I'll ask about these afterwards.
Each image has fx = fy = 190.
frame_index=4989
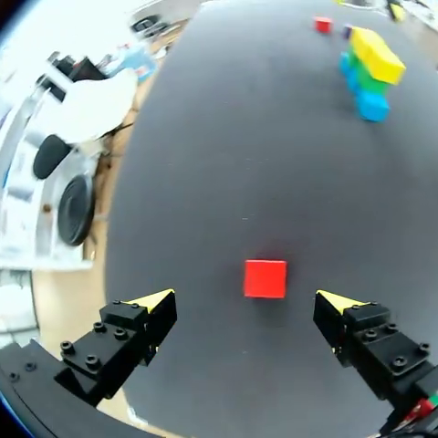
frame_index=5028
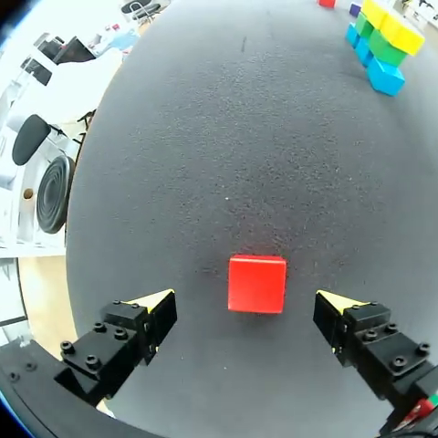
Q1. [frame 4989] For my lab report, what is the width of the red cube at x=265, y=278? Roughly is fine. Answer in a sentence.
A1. The red cube at x=265, y=278 is roughly 3 centimetres across.

